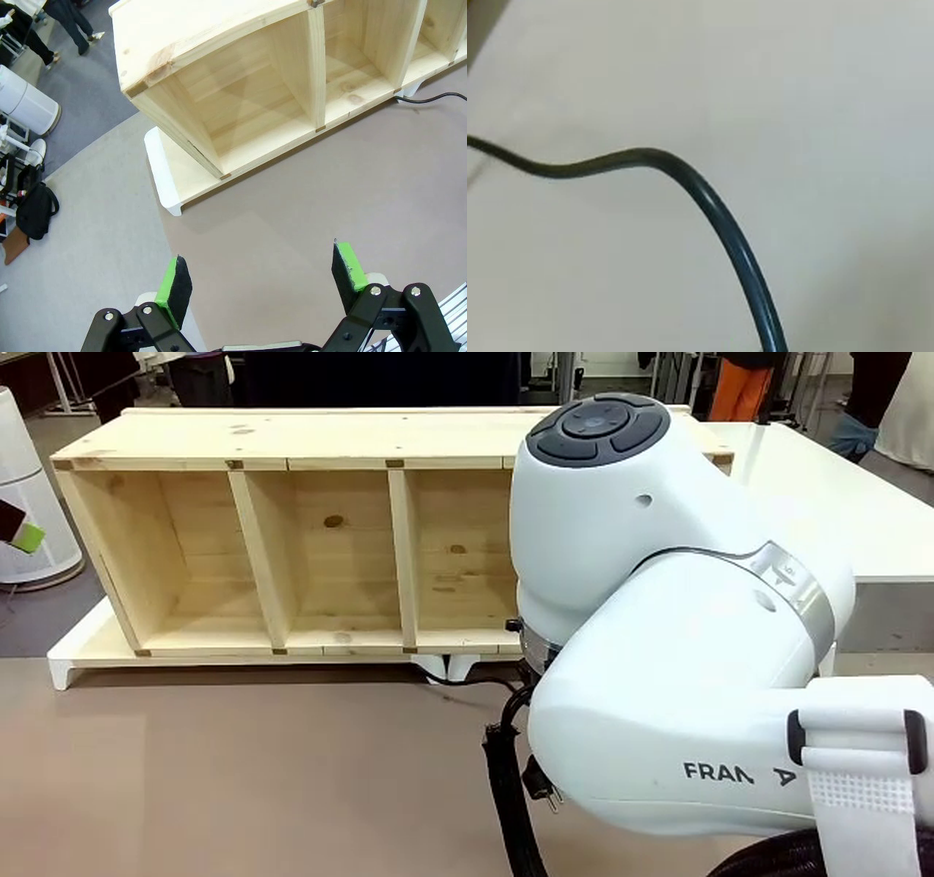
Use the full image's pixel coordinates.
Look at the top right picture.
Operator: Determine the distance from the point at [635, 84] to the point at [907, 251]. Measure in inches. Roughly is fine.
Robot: 7 inches.
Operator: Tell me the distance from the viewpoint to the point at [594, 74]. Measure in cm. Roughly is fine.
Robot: 33 centimeters.
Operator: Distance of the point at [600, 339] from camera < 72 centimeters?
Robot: Yep.
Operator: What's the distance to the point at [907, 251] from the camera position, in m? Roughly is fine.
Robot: 0.27 meters.
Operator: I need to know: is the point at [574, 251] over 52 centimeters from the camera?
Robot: Nope.
